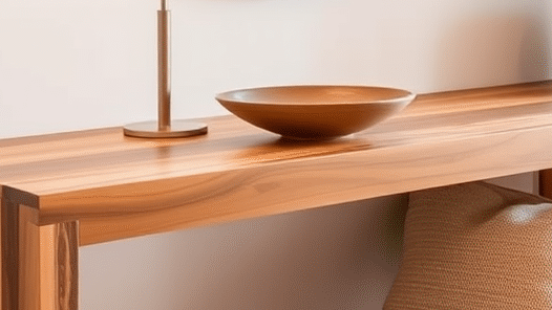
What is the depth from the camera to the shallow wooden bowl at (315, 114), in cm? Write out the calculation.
Edge pixels: (217, 101), (412, 101)
True size parallel to the image plane ≈ 30.5 cm
Size in pixels = 412 - 217 = 195 px
Focal length ≈ 1340 px
Distance = focal length · true size / size in pixels = 1340 · 30.5 / 195 = 209.6 cm
